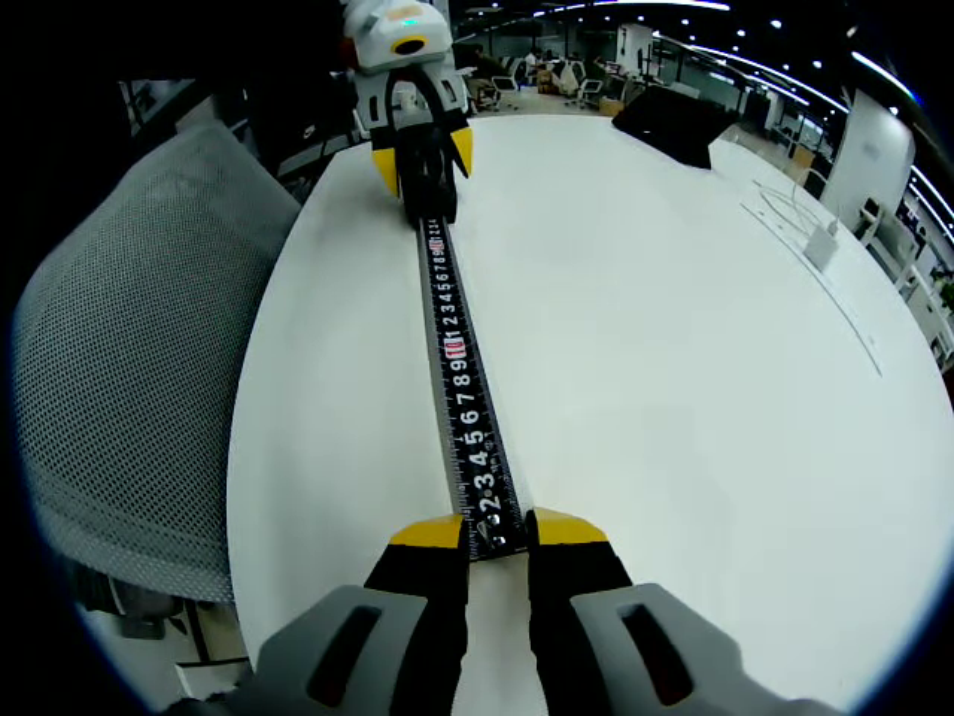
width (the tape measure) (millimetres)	25
